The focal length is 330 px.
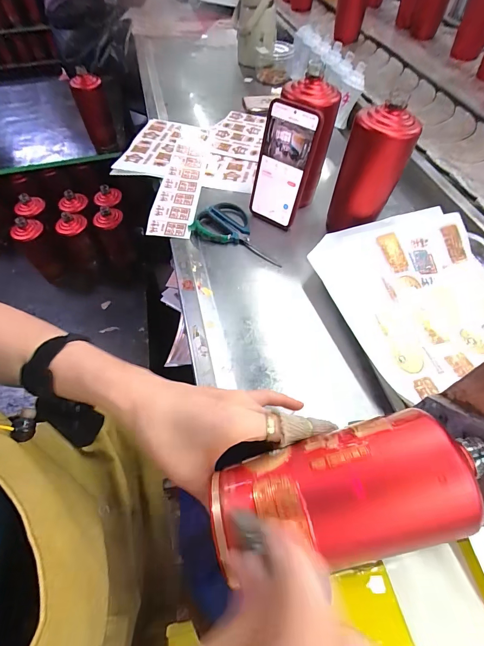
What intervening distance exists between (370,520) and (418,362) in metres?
0.250

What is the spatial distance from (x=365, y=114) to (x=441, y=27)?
1.155 m

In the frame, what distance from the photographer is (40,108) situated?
3.784 ft

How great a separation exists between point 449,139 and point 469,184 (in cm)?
17.0

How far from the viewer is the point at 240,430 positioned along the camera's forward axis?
240 mm

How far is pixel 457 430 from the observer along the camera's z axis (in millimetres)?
253

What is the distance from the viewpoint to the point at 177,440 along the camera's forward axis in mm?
240

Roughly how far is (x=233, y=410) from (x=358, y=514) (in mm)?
105

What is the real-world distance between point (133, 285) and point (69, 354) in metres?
0.774

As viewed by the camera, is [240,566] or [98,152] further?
[98,152]

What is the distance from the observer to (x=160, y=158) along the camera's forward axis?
25.58 inches

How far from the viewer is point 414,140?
0.422 meters

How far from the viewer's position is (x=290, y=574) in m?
0.159

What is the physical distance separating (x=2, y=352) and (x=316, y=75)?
51.0 centimetres

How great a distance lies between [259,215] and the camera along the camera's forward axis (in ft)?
1.836

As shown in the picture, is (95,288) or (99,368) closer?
(99,368)

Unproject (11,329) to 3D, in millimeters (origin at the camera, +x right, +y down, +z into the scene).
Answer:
(-210, 6, 299)

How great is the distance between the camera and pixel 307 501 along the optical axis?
212 millimetres

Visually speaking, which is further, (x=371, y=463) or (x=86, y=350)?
(x=86, y=350)

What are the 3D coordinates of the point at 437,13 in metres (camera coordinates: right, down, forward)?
(0.619, -0.981, 1.041)

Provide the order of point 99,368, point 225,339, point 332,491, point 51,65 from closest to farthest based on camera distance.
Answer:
1. point 332,491
2. point 99,368
3. point 225,339
4. point 51,65

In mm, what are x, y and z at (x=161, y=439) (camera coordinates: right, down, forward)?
(-60, 87, 243)

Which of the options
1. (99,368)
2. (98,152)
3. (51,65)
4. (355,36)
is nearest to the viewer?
(99,368)
